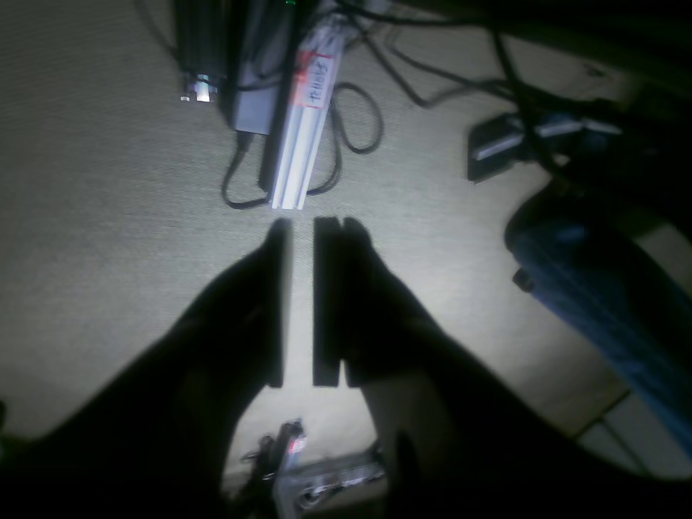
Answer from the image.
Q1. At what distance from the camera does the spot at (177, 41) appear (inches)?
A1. About 22.2 in.

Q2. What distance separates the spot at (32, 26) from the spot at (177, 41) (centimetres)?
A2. About 18.9 cm.

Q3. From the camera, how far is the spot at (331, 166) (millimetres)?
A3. About 784 mm.

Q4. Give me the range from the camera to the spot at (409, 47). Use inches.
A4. About 27.3 in.

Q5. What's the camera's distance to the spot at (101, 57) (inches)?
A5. About 21.6 in.

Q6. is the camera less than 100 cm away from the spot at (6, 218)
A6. Yes.

